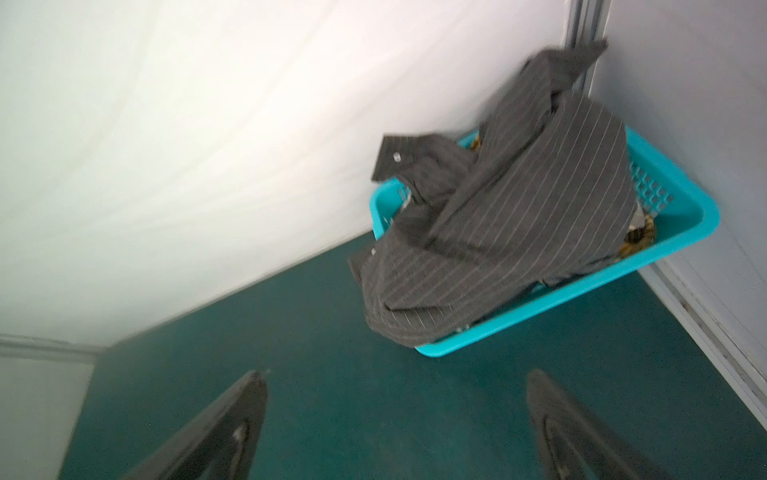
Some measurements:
From the camera's view, the striped cloth at 517,214 is located, with respect to the hand, on the right.
The basket at 672,197, as compared with the striped cloth at 517,214, is found further to the right in the image.
